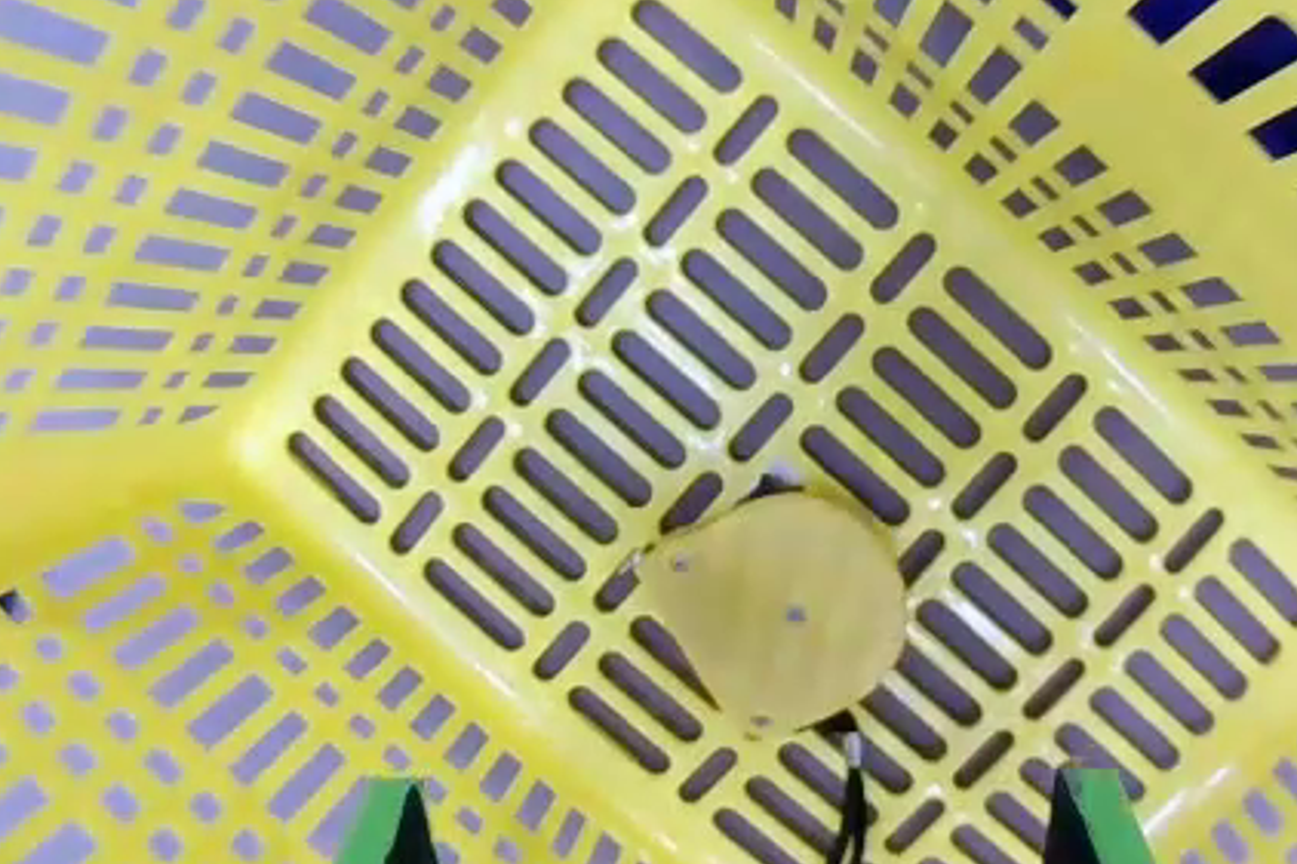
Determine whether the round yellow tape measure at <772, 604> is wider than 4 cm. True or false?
True
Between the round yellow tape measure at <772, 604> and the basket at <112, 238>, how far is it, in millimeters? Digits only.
173
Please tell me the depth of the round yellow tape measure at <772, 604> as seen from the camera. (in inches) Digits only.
10.7
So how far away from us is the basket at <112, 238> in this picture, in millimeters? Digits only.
194
